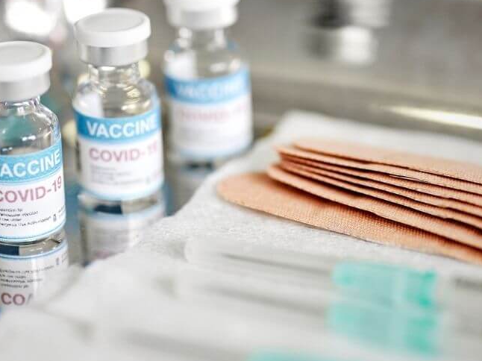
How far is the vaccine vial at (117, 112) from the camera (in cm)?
28.9
